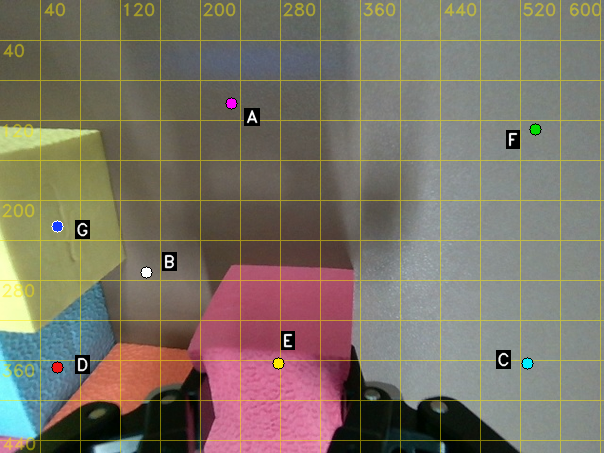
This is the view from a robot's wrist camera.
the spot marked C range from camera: 18.4 centimetres
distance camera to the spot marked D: 16.1 centimetres
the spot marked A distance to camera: 15.2 centimetres
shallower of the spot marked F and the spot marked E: the spot marked E
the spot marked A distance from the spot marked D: 13.9 centimetres
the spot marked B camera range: 18.7 centimetres
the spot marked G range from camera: 13.7 centimetres
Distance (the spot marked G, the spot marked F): 18.9 centimetres
